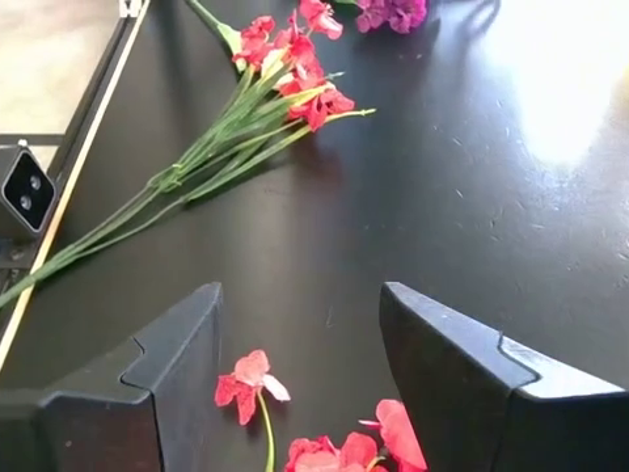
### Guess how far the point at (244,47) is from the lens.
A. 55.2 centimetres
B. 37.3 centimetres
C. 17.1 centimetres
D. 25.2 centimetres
B.

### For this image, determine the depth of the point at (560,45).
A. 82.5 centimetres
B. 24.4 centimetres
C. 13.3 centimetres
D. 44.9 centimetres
D.

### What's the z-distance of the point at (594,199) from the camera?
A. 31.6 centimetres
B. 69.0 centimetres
A.

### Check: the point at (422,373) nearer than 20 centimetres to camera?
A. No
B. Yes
B.

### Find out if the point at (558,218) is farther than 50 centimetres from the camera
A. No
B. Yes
A.

